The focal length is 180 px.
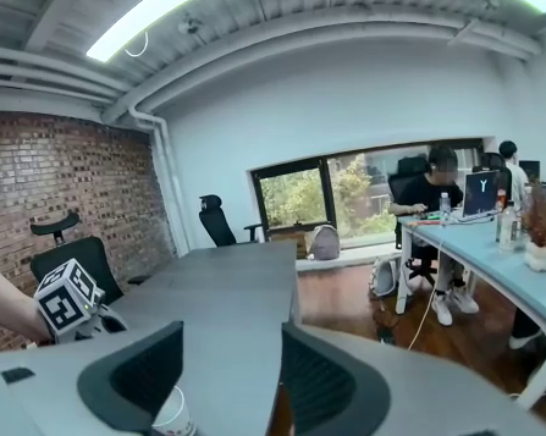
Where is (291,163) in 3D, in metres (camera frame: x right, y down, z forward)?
(0.235, -0.674, 2.267)

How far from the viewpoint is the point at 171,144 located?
7.153 feet

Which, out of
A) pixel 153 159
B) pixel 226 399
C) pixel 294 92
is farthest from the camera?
pixel 153 159

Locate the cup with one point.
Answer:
(171, 415)

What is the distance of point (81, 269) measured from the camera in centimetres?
18.2

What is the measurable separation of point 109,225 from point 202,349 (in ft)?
6.233

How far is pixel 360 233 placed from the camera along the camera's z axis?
94.46 inches

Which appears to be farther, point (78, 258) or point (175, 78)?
point (175, 78)

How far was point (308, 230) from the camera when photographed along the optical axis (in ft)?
7.764

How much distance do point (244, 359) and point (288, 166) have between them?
2.177m

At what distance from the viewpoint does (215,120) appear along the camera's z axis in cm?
206.6

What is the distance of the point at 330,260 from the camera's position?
2.208 meters

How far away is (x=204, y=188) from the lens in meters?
2.271

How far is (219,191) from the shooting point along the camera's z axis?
2.268 m

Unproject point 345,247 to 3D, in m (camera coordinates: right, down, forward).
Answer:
(0.961, 0.376, 2.424)

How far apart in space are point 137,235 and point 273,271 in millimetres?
1941

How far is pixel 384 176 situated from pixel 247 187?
5.592 ft

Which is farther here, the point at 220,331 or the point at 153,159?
the point at 153,159
